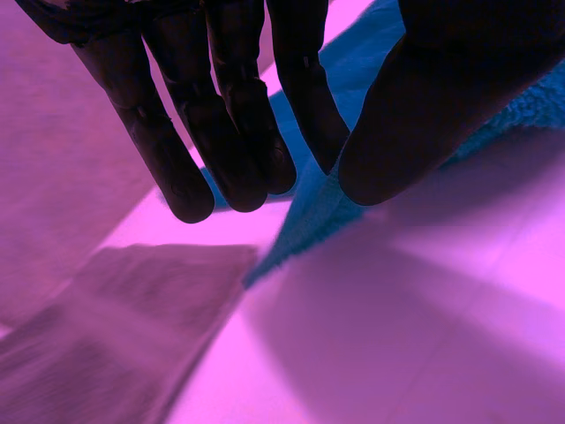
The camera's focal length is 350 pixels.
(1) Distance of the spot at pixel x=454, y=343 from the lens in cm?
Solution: 12.9 centimetres.
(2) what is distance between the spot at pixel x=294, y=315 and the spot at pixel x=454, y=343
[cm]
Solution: 7.7 centimetres.
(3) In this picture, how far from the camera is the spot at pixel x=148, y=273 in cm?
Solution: 31.1 centimetres.
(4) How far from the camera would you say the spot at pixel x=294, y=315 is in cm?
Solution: 18.0 centimetres.
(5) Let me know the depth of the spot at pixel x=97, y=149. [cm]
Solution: 53.4 centimetres.
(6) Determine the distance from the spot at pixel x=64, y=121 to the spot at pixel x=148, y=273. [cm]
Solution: 33.8 centimetres.
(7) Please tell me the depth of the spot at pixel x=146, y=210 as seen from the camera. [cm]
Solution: 51.7 centimetres.
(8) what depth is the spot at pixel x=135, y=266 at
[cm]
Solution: 34.2 centimetres.
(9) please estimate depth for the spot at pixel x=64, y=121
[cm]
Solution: 50.5 centimetres.
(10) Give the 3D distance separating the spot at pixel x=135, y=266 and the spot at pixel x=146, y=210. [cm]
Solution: 19.4 centimetres.
